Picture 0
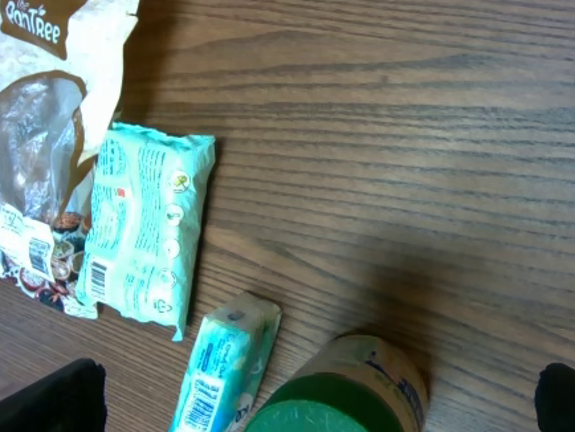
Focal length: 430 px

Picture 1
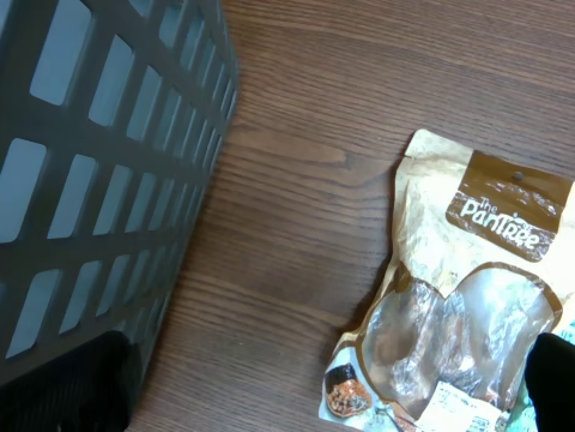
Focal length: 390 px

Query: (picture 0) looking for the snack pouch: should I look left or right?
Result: left
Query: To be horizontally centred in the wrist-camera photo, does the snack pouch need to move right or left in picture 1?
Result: left
